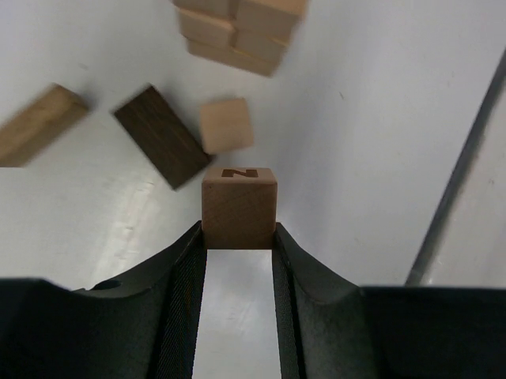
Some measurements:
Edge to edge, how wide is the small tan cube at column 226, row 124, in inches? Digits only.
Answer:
1.2
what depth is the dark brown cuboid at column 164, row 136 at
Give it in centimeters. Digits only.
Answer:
18.0
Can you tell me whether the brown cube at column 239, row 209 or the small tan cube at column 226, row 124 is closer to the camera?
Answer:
brown cube
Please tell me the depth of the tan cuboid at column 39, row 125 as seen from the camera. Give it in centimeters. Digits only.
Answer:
17.7
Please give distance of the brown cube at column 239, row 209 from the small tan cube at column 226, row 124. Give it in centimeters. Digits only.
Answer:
7.5
